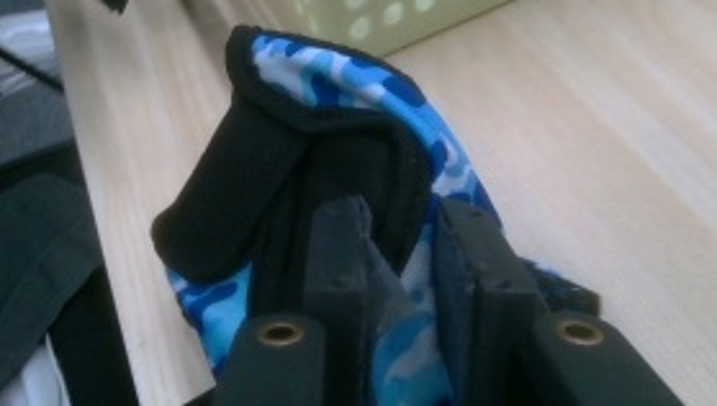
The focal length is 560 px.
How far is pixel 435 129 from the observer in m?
0.112

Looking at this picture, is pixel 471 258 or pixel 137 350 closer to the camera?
pixel 471 258

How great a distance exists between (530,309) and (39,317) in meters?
0.280

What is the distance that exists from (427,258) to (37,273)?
0.867 ft

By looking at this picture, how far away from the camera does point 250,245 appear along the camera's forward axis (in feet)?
0.409

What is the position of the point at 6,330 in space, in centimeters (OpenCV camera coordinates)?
(-17.9, 6.5, 27.7)

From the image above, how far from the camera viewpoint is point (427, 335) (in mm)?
96

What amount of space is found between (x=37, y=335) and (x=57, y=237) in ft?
0.189

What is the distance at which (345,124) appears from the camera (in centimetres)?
11.3

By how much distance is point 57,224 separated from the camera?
0.313 m

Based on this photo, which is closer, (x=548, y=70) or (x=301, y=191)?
(x=301, y=191)

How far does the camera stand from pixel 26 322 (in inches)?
10.94

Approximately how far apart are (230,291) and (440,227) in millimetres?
54

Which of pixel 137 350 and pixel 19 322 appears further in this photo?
pixel 19 322

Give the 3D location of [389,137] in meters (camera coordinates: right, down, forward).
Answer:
(0.006, -0.013, 0.109)

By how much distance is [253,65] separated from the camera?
12.2cm

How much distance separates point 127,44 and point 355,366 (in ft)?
0.813

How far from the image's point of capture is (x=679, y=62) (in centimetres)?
22.4

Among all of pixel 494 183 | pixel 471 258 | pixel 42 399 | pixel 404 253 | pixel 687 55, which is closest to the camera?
pixel 471 258

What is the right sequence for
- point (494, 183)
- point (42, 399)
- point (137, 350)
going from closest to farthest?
point (137, 350) → point (494, 183) → point (42, 399)

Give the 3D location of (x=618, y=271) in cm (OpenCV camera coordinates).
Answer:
(8.3, 2.2, 18.1)

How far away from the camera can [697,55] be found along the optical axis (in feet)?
0.740

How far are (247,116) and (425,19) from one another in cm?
13.6
